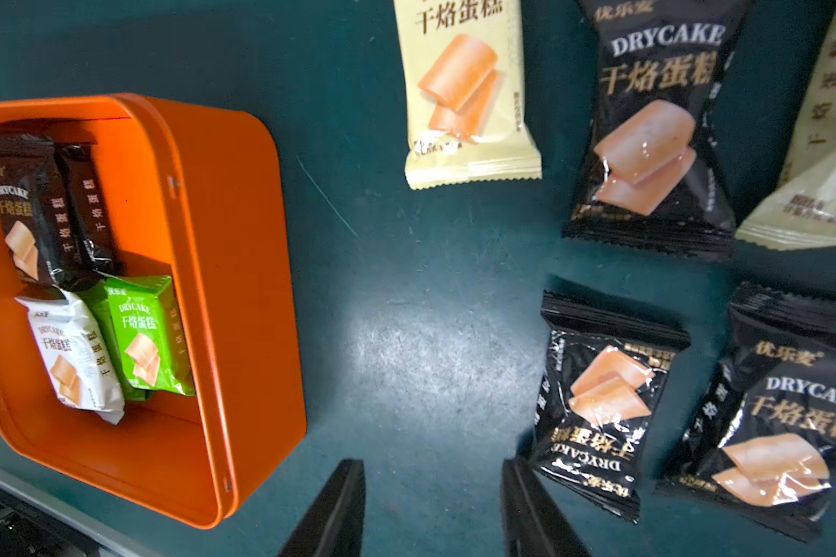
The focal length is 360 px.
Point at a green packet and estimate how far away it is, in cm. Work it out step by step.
Pixel: (142, 298)
Edge pixels: (137, 278), (160, 390)
Span in pixels = √((160 - 137)² + (390 - 278)²) = 114 px
Real span ≈ 6.7 cm
Distance = focal length × real span / span in pixels = 360 × 6.7 / 114 = 21.2 cm
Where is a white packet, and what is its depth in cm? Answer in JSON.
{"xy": [70, 343], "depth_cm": 21.9}
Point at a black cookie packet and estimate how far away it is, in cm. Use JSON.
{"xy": [665, 14], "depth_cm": 10.3}
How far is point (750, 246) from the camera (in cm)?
12.7
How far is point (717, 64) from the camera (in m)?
0.103
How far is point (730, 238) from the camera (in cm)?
11.8
